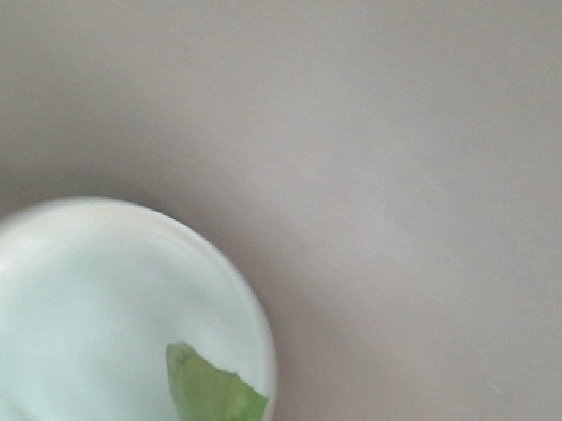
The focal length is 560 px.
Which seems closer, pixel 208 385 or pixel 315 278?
pixel 208 385

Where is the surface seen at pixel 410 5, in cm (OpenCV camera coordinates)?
(7.5, -11.9, 34.2)

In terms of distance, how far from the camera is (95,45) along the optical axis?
338mm

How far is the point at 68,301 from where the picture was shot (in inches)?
13.18

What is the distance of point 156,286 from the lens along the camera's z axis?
1.099ft

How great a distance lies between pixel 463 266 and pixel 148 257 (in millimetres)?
191

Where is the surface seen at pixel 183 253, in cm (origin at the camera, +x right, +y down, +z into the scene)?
(-5.7, 2.5, 32.8)

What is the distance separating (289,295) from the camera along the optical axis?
344mm

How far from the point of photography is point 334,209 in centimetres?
34.4

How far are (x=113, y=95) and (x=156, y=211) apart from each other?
2.90 inches

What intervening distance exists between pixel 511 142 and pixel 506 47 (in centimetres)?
5.6

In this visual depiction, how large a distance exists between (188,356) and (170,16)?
0.221 m

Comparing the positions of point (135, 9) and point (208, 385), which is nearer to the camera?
point (208, 385)

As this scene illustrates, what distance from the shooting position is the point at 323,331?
34.5 centimetres

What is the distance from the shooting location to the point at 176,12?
1.113 ft

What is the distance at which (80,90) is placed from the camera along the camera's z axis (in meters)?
0.339

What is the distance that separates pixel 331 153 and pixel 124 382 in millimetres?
190

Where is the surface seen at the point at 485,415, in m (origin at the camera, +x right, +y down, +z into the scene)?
(0.129, 0.129, 0.348)

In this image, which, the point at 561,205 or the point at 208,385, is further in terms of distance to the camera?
the point at 561,205

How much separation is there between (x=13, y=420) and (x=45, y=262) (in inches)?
4.10

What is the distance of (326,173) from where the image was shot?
0.343m
